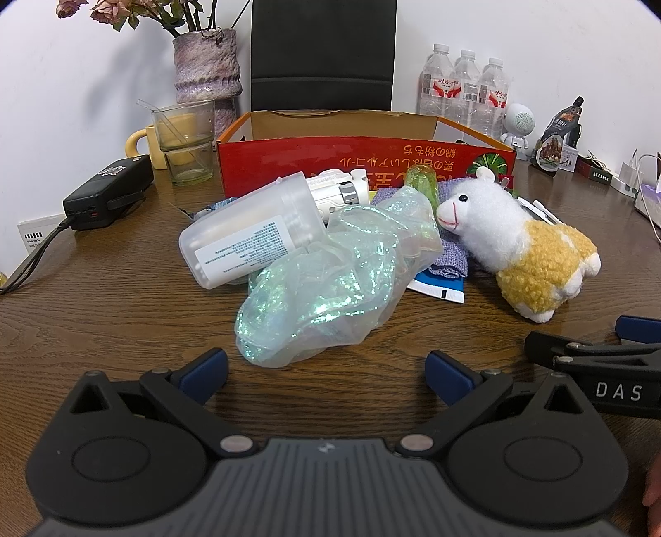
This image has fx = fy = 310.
Estimate how far from the lens pixel x=348, y=315 is. A rough figure will do. 11 cm
Tell me how far into the scene pixel x=151, y=210 sits, measured from the camera. A rough figure will do. 30 cm
distance from pixel x=484, y=187 to pixel x=454, y=279? A rough figure will do. 7 cm
What's the depth of pixel x=286, y=390 in this frame? A rough figure will do. 14 cm
need distance pixel x=242, y=329 to pixel x=151, y=210
A rough figure will do. 26 cm
Depth of pixel x=484, y=187 from the viewer? A rough figure will do. 19 cm
